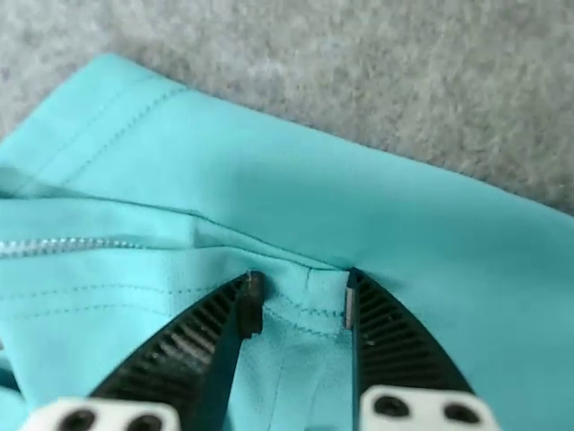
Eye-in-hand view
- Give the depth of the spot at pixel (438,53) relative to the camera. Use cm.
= 11
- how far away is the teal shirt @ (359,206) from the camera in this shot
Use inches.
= 5
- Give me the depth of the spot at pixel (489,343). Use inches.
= 5
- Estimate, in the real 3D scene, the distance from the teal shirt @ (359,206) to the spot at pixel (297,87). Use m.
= 0.04
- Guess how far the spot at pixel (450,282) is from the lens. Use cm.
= 13
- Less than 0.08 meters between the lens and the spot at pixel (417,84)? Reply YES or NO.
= NO.
